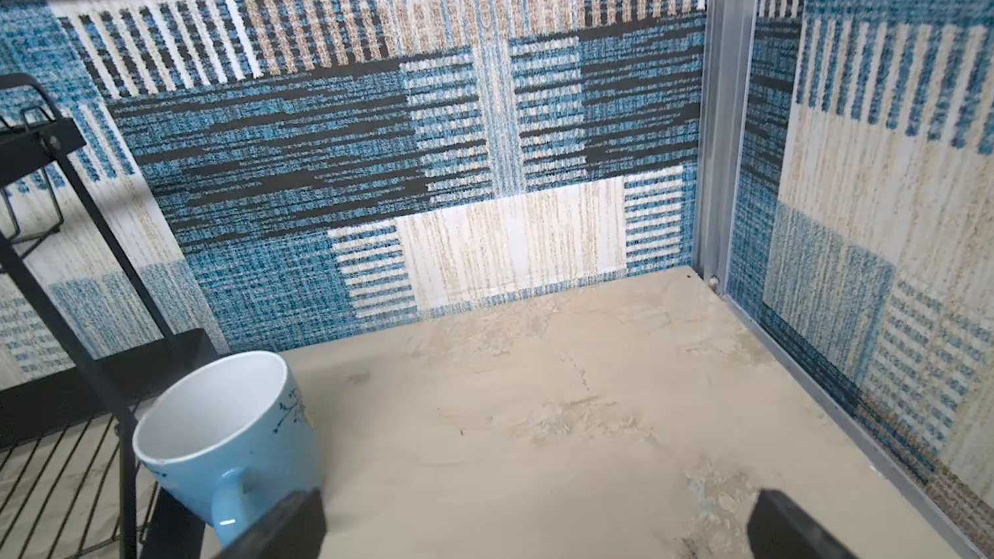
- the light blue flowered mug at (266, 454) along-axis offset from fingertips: 12.2 centimeters
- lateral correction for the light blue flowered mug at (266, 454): left
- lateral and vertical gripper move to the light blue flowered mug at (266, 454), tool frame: 15.8 centimeters left; 11.7 centimeters down
